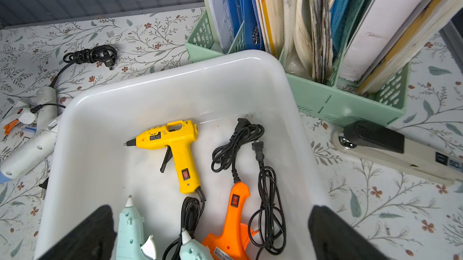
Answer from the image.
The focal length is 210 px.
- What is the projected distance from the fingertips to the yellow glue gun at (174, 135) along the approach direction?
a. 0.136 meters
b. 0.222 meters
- b.
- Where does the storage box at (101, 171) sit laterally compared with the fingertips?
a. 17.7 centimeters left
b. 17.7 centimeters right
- a.
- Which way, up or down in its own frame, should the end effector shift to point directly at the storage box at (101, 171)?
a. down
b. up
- a.
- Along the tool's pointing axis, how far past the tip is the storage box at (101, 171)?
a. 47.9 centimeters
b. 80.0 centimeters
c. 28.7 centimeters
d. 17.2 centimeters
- d.
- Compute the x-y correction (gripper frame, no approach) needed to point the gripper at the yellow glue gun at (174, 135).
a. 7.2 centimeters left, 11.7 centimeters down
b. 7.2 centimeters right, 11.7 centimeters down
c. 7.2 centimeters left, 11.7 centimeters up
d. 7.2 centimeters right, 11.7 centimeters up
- a.
